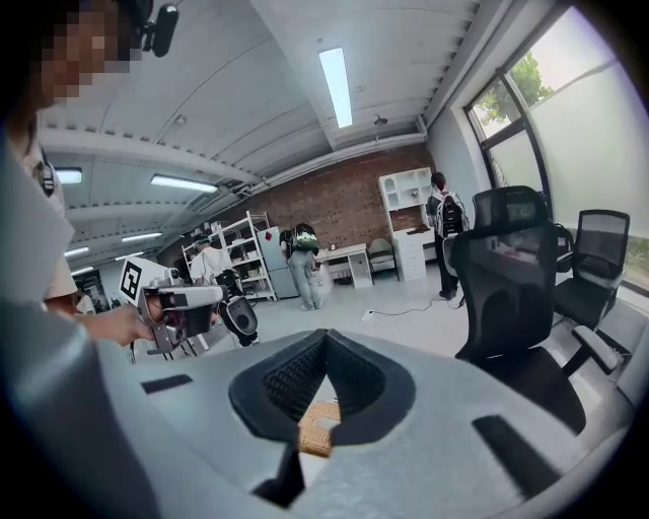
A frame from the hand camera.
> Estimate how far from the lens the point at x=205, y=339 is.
1.964m.
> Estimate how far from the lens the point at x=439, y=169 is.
2.345m.
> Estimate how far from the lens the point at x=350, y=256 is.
2.797m.
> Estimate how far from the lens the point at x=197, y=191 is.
2.520m.
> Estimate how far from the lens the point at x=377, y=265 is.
2.991m.
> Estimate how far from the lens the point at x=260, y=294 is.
3.243m.
